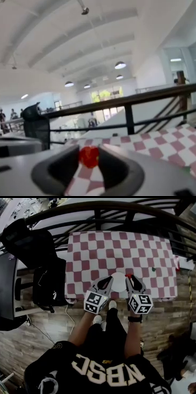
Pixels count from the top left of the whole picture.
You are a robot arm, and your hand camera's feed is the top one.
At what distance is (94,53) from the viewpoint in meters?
4.669

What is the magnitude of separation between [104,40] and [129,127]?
449.5 centimetres

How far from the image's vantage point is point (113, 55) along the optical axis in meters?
5.352

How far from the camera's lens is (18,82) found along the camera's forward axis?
3.795m

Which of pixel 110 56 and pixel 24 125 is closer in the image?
pixel 24 125

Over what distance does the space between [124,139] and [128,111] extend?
0.702ft

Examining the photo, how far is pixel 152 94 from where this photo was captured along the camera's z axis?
1.807 feet

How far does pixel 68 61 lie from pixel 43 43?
6.620 feet

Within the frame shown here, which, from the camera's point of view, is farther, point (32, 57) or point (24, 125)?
point (32, 57)

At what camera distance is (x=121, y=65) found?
3.900 meters

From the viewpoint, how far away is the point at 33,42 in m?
2.331

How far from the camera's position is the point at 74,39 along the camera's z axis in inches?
124.21

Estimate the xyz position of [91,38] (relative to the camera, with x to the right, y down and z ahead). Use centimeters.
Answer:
(-21.9, -286.5, 341.7)

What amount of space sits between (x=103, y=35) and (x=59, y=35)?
6.425ft

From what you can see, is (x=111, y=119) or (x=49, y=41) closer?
(x=111, y=119)

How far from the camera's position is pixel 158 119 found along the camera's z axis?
57.8 cm

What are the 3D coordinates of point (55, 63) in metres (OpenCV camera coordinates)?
(-2.689, -2.287, 4.583)

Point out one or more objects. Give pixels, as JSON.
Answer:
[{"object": "small red strawberry", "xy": [88, 156]}]
